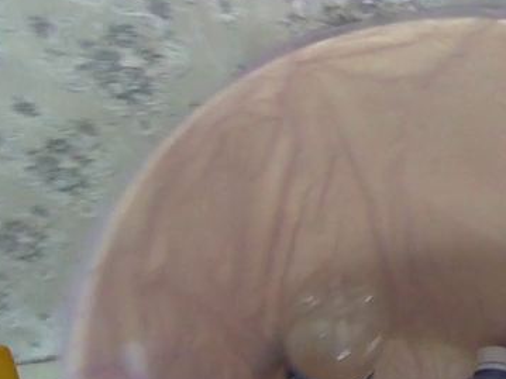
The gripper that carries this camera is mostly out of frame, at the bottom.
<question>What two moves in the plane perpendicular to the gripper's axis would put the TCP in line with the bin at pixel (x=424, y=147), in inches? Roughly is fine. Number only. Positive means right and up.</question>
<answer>[3, -2]</answer>
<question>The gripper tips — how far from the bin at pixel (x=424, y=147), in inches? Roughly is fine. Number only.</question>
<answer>9</answer>
